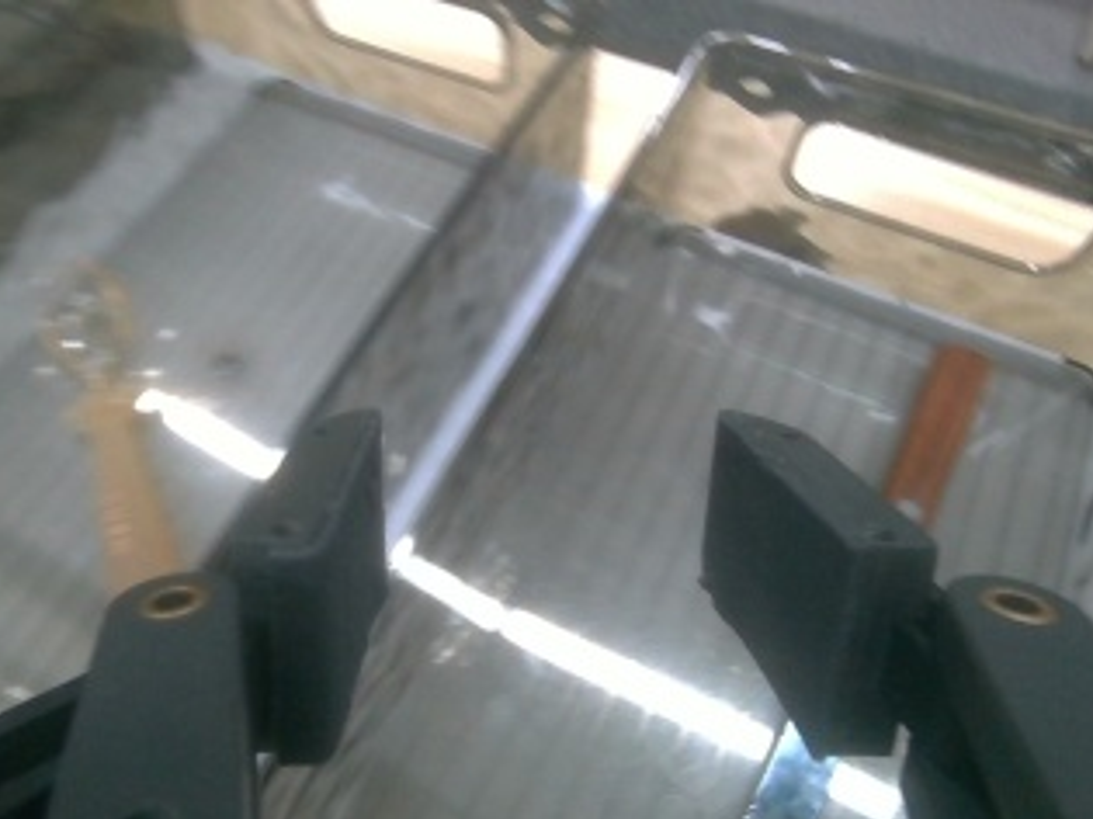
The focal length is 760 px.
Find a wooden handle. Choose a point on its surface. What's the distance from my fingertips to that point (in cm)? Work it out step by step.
Where the fingertips would meet: at (537, 460), depth ≈ 11.2 cm
Wooden handle: at (945, 407), depth ≈ 23.6 cm
Ahead = object depth − fingertip depth = 23.6 − 11.2 = 12.4 cm
Right of the fingertips ≈ 13.8 cm
Down from the fingertips ≈ -0.9 cm
Straight-line distance = √(ahead² + right² + down²) = √(12.4² + 13.8² + (-0.9)²) = 18.6 cm
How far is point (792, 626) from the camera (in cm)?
7.9
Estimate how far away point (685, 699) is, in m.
0.202
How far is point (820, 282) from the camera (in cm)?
26.2
